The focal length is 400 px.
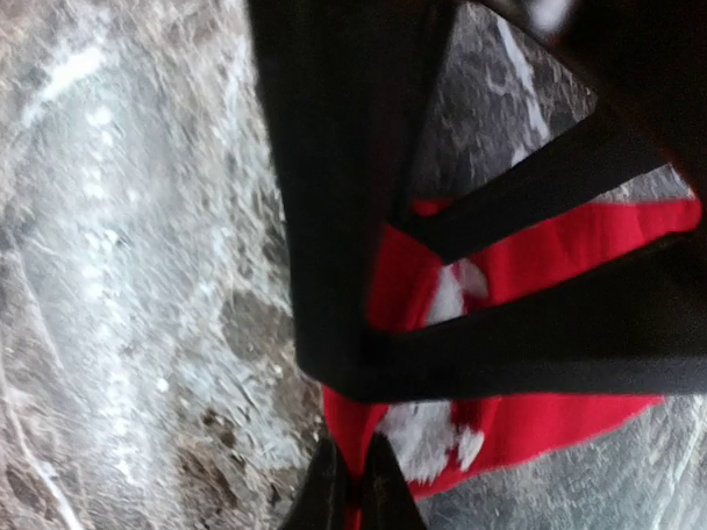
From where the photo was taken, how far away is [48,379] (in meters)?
0.070

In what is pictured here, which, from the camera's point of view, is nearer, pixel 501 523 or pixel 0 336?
pixel 0 336

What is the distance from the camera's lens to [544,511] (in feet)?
0.416

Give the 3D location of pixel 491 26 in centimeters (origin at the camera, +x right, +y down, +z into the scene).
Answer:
(3.6, -6.2, 8.7)

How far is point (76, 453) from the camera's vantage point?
0.243 ft

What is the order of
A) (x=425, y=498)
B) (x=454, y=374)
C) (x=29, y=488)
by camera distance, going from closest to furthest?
(x=454, y=374), (x=29, y=488), (x=425, y=498)

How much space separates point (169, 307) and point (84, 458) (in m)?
0.048

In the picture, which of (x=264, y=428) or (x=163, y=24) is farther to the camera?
(x=264, y=428)

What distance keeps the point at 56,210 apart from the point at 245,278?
0.145 ft

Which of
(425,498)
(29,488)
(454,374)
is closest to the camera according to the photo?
(454,374)

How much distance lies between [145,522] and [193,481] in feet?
0.072

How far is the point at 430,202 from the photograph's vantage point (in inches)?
3.51

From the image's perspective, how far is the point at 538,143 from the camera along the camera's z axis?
0.316 ft

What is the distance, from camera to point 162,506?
8.2 cm

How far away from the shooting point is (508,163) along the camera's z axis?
0.310 feet

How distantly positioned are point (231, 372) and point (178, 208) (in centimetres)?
3.7

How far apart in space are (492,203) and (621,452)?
14.6 centimetres

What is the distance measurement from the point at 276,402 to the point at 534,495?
108mm

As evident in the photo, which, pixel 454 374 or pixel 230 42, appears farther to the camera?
pixel 230 42

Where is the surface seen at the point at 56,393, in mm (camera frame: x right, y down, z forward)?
(-69, 30, 71)

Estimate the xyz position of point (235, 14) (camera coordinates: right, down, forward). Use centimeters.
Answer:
(-2.5, -5.3, 7.1)

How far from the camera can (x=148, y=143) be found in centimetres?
7.0

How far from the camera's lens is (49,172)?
65 millimetres
